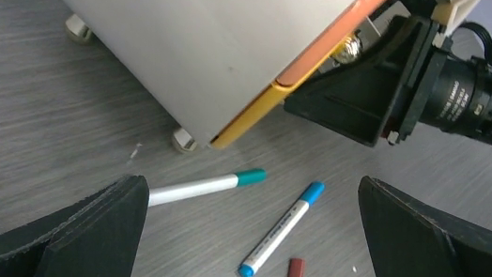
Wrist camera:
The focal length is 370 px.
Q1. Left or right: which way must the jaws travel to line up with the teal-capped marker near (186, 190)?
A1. Left

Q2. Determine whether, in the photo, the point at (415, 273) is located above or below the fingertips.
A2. Below

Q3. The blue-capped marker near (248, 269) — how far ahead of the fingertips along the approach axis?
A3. 3.1 centimetres

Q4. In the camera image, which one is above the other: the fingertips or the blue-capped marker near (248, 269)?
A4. The fingertips

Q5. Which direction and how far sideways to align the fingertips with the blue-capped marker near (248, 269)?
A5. Left by 0.7 centimetres

